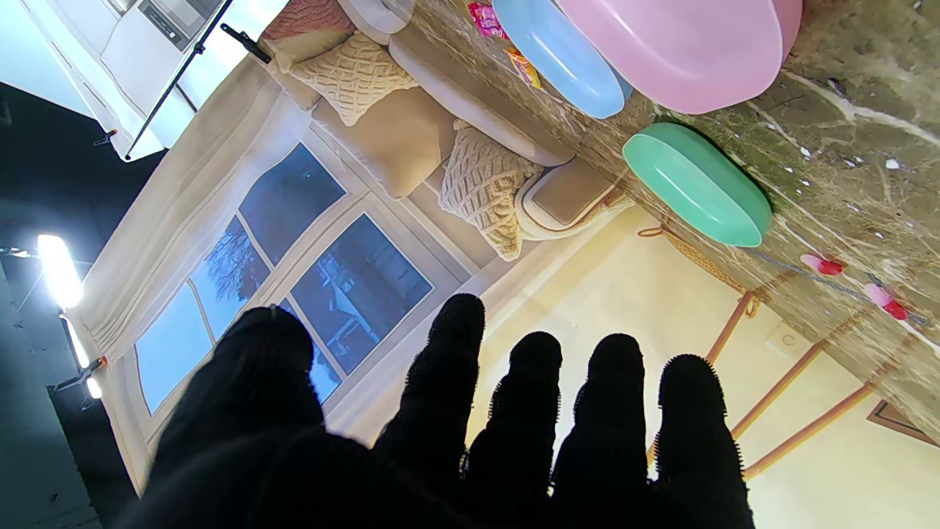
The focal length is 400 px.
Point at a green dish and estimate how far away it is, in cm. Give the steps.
Location: (677, 162)
Edge pixels: (641, 131), (762, 241)
Size in the image = √((762 - 641)² + (241 - 131)²) = 164 px
Real size ≈ 12.2 cm
Distance = focal length × real size / size in the image = 400 × 12.2 / 164 = 29.8 cm
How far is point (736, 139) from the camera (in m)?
0.259
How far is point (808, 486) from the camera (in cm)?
45.2
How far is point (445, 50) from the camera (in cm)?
69.4
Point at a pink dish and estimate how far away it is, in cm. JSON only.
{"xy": [696, 50], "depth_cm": 20.3}
